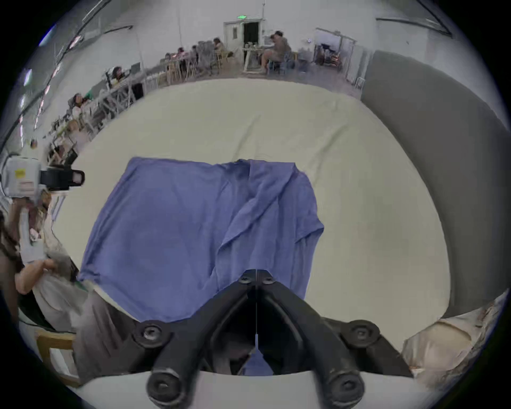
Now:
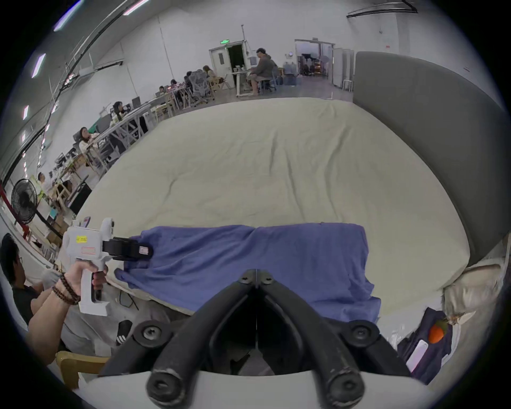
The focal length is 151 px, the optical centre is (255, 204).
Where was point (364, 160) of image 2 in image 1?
[352, 170]
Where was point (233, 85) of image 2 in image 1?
[242, 61]
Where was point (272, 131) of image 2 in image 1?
[253, 116]
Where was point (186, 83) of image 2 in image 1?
[193, 53]
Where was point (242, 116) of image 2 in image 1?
[230, 95]
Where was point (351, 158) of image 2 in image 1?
[336, 165]
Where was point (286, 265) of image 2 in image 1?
[209, 291]
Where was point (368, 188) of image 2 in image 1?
[345, 209]
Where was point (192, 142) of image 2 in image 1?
[167, 119]
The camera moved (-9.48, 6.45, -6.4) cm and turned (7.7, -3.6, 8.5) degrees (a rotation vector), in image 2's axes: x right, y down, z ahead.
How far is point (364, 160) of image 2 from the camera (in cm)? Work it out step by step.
In image 1: (352, 170)
Lens distortion: too large to triangulate
Estimated depth ≈ 43.1 cm
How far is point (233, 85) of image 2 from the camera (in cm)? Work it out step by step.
In image 1: (242, 61)
Lens distortion: too large to triangulate
Estimated depth ≈ 521.7 cm
